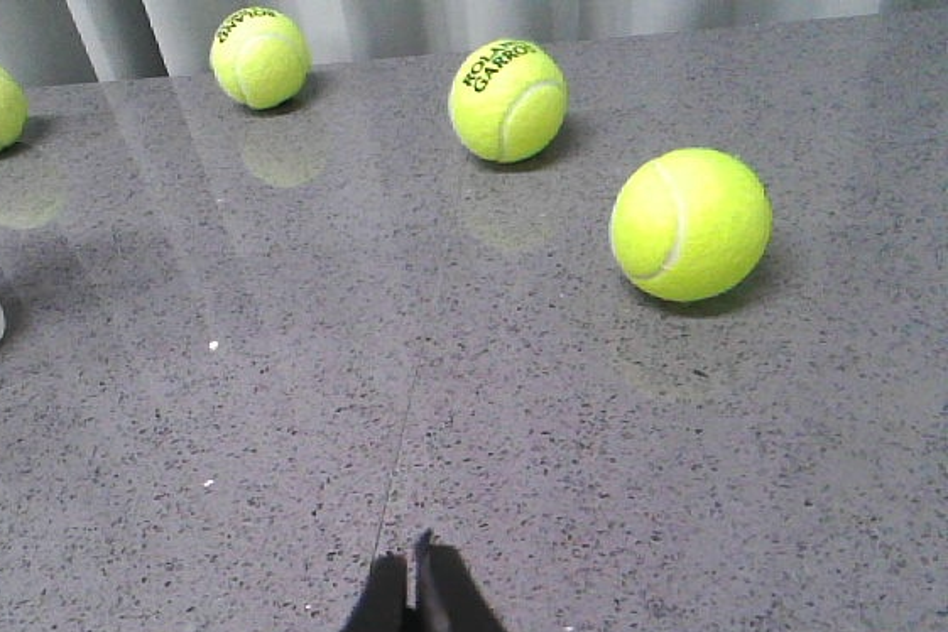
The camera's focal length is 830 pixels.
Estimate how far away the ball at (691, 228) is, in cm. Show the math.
Actual size ~ 6.4 cm
Endpoints: (691, 149), (691, 299)
Size in pixels = 299 - 149 = 150 px
Distance from the camera = focal length * actual size / size in pixels = 830 * 6.4 / 150 = 35.4 cm
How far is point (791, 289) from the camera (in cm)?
38.3
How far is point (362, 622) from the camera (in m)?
0.092
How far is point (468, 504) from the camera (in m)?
0.323
